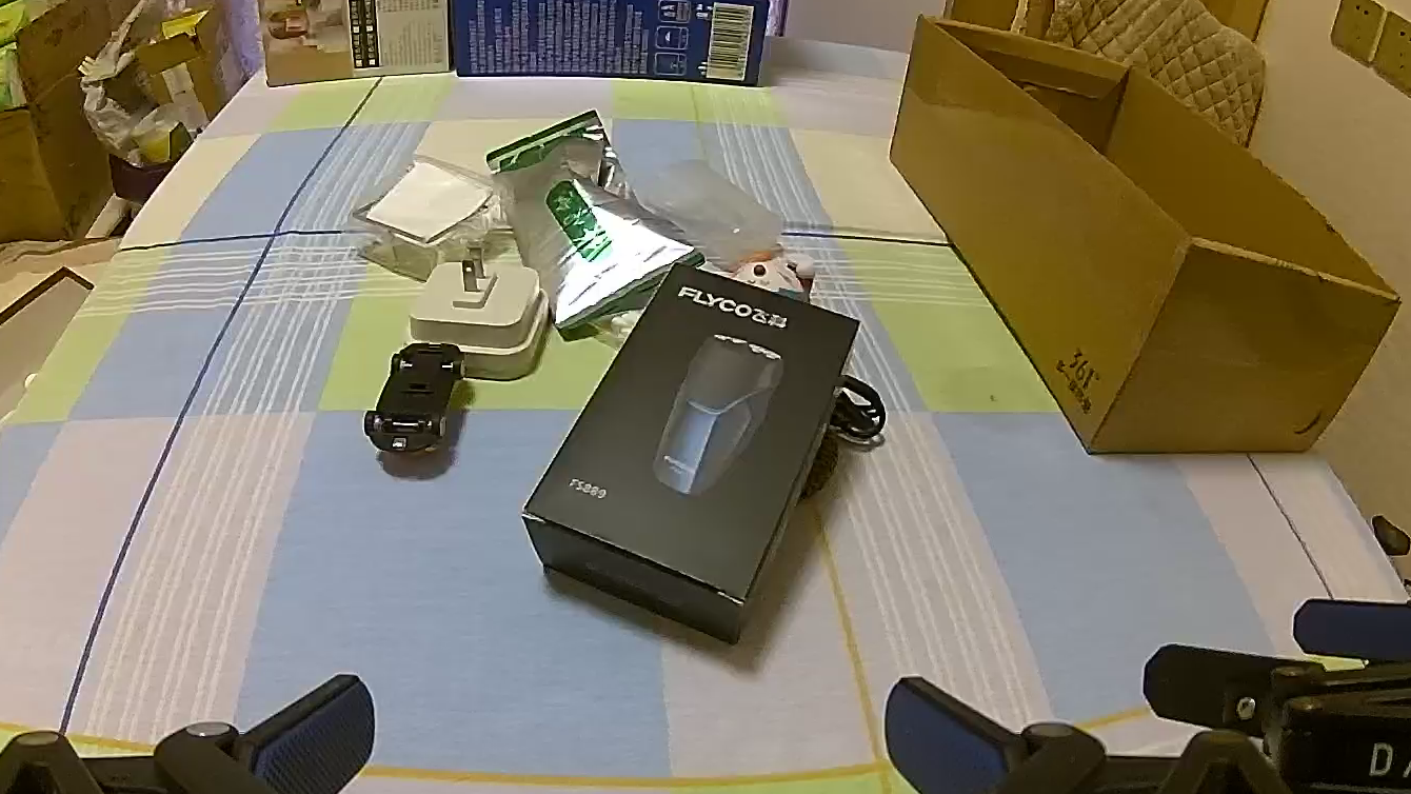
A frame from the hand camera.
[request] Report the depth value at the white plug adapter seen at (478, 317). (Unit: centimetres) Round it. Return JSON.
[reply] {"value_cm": 35}
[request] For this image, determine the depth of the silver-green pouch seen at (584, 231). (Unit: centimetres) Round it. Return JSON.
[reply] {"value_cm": 40}
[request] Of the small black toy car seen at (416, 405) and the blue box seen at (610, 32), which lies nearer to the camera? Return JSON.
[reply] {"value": "small black toy car"}
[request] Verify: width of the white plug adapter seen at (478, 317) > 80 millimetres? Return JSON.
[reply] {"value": false}
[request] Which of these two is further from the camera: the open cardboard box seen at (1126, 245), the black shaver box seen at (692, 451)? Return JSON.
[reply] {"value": "open cardboard box"}
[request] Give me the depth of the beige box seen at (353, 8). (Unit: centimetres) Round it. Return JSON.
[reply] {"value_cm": 58}
